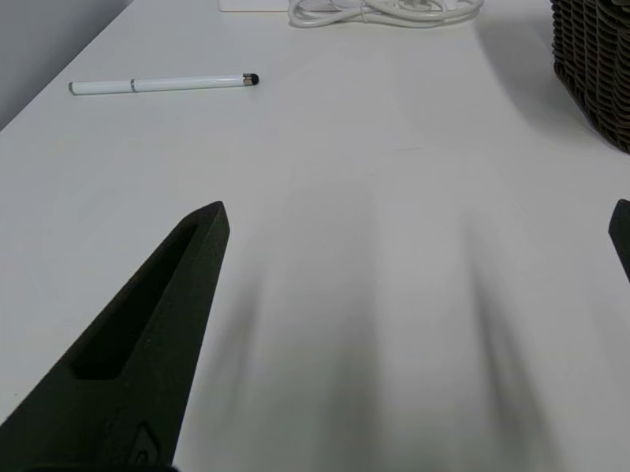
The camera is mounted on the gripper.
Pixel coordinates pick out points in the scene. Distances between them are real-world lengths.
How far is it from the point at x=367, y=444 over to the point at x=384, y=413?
0.6in
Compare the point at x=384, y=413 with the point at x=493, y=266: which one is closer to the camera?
The point at x=384, y=413
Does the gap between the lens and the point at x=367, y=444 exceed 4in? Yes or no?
Yes
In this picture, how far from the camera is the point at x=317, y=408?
8.0in
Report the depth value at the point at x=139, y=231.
11.8in
